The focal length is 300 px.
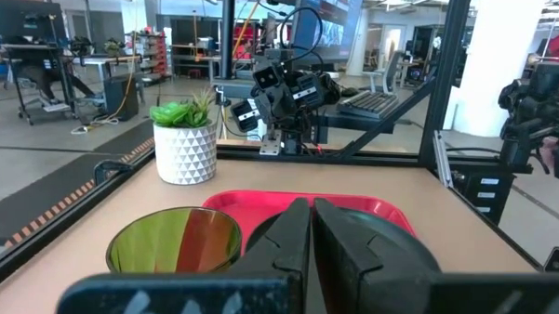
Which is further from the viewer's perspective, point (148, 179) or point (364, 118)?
point (364, 118)

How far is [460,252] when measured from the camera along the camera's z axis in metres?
0.450

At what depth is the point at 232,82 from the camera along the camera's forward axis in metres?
1.252

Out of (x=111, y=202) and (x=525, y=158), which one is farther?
(x=525, y=158)

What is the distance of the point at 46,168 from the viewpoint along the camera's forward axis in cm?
280.9

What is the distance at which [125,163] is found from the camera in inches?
24.07

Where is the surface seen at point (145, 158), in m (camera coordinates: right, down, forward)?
(-0.300, 0.003, 0.679)

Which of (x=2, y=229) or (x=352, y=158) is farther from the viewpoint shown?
(x=2, y=229)

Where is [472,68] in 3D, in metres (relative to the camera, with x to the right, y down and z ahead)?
(2.520, -1.157, 3.869)

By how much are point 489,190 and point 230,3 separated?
3.628 feet

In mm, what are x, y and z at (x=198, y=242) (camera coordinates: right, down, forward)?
(-66, 70, 245)

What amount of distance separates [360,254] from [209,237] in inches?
7.79

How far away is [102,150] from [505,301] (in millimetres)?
3769

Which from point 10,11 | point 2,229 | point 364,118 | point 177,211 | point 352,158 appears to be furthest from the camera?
point 10,11

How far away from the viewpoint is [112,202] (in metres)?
0.535

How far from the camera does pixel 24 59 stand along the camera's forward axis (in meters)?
4.128

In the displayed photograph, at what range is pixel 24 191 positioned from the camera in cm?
240.8

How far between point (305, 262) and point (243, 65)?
131.9cm

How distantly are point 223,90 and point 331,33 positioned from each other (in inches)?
21.01

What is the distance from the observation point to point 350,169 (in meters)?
0.732

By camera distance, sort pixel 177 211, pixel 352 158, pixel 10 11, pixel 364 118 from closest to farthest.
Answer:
pixel 177 211 < pixel 352 158 < pixel 364 118 < pixel 10 11

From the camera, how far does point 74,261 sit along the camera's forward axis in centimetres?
40.1

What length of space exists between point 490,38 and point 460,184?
3.934 meters
